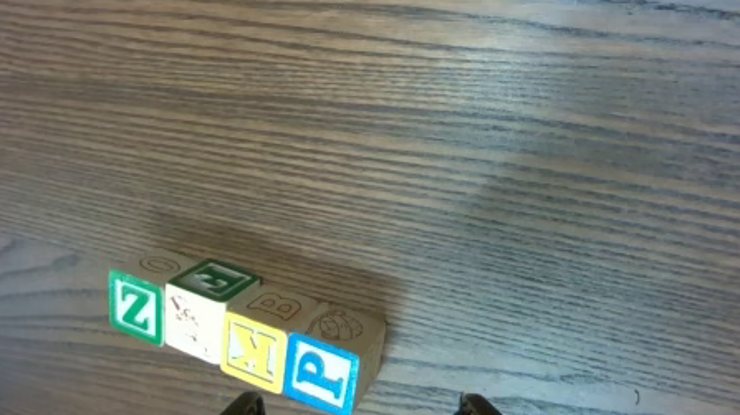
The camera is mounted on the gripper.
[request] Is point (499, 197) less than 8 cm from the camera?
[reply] no
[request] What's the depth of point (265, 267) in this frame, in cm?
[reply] 23.7 cm
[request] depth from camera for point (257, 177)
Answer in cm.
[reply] 22.7 cm
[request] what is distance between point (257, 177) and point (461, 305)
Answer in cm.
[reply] 9.9 cm
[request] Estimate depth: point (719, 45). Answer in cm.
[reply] 15.8 cm
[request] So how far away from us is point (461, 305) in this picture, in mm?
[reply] 208 mm
